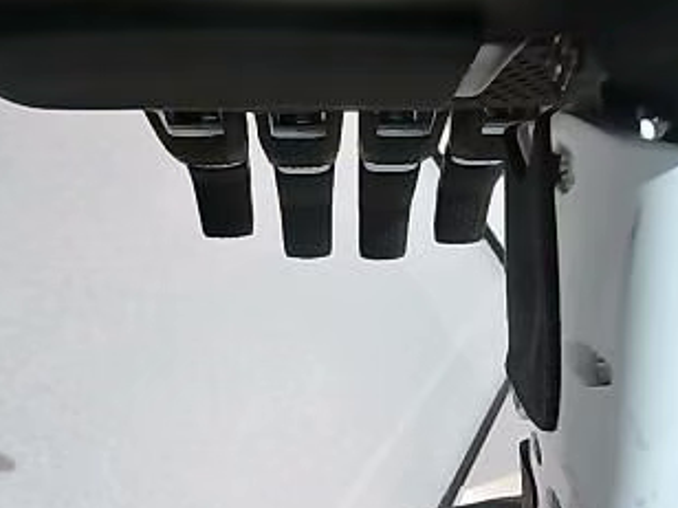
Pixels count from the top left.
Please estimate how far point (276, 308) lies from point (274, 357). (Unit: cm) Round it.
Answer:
7 cm.
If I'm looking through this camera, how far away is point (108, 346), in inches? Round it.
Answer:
31 in.
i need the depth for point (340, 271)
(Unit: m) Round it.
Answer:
1.13 m.
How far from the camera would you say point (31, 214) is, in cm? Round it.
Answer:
78 cm.
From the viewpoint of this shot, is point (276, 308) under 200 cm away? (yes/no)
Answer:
Yes.
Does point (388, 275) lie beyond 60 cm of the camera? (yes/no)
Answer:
Yes.
